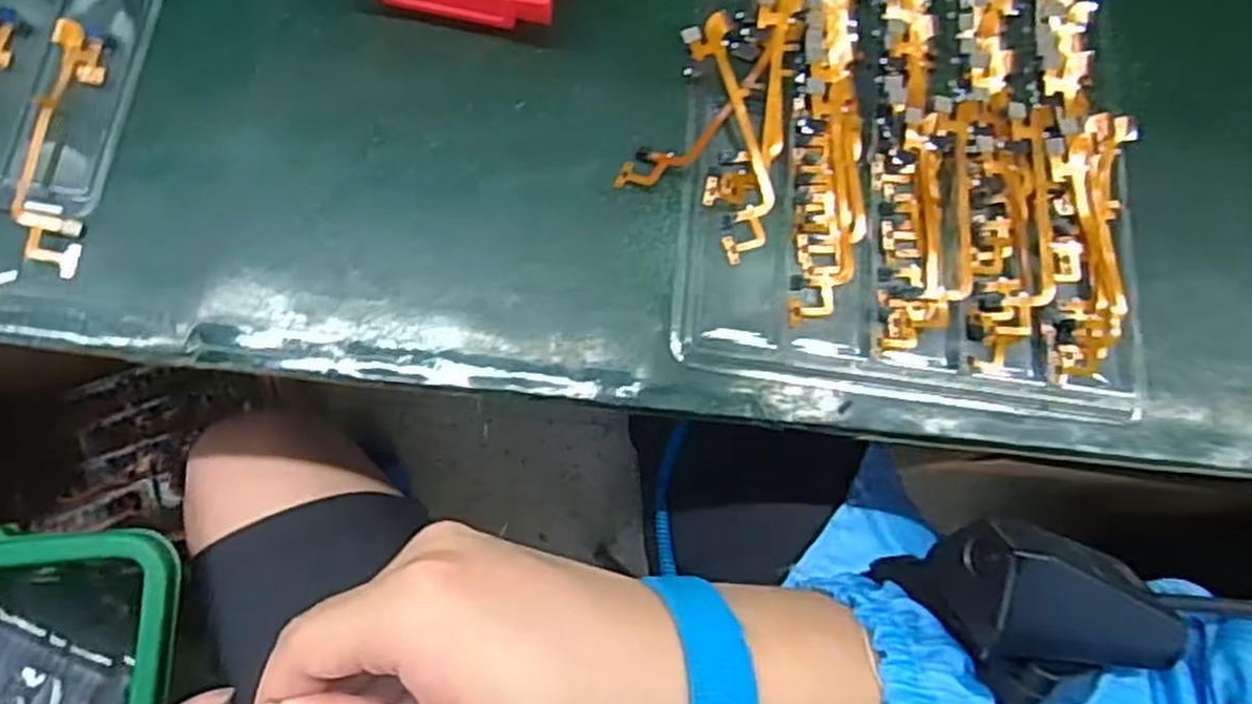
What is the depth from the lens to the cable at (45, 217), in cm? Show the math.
Edges: (74, 19), (35, 262)
Physical size across the line of sight ≈ 11.8 cm
Apparent size = √((74 − 35)² + (262 − 19)²) = 246 px
Focal length ≈ 800 px
Depth = focal length × physical size ÷ apparent size = 800 × 11.8 ÷ 246 = 38.4 cm
